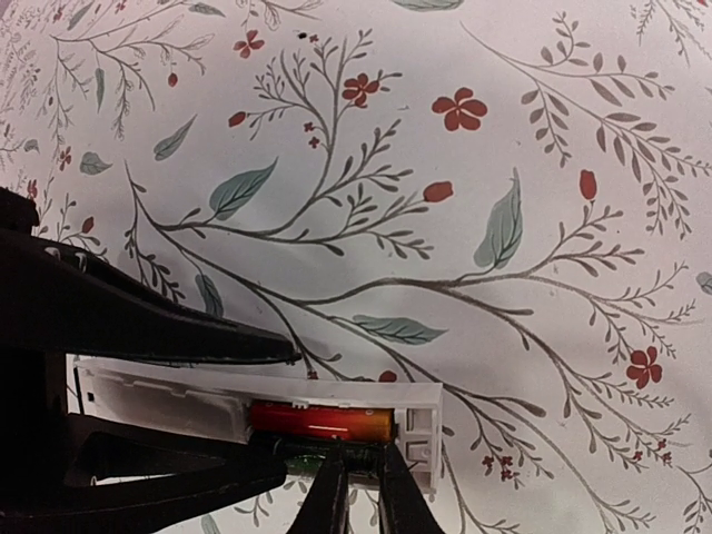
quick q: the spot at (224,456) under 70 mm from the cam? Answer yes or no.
no
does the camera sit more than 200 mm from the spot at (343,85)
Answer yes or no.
no
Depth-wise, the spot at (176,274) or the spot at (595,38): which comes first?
the spot at (595,38)
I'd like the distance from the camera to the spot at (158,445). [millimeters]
95 mm
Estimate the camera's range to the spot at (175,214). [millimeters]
143 mm
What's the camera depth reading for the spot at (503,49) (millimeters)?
111 mm
